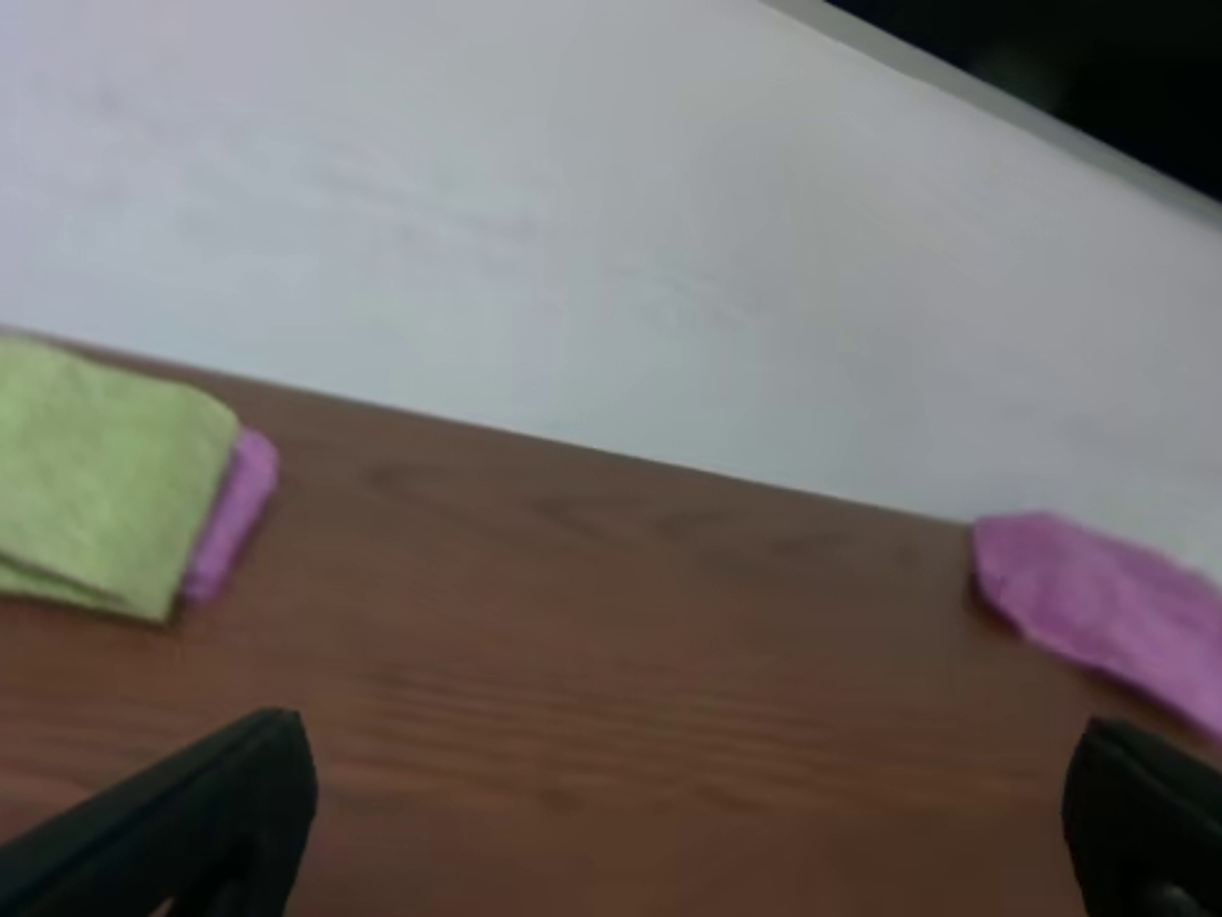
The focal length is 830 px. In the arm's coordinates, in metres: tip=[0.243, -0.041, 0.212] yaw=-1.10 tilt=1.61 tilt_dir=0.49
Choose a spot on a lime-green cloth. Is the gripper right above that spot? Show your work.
Lime-green cloth: at (44, 459)
Spot straight below the gripper: below the image
Offset right in the image ≈ -0.221 m
Offset up in the image ≈ 0.237 m
Image right, in the arm's axes = (cos(yaw), sin(yaw)) = (cos(-1.10), sin(-1.10)) = (0.454, -0.891)
Image up, in the arm's axes = (-sin(yaw), cos(yaw)) = (0.891, 0.454)
Move = offset right * image right + offset up * image up = -0.221 * (0.454, -0.891) + 0.237 * (0.891, 0.454) = (0.111, 0.305) m
Goal = tip + move = (0.243, -0.041) + (0.111, 0.305) = (0.354, 0.264) m
Length of the move = sqrt(0.111^2 + 0.305^2) = 0.325 m
Lined up (within 0.02 m)? 0.325 >= 0.02, so no
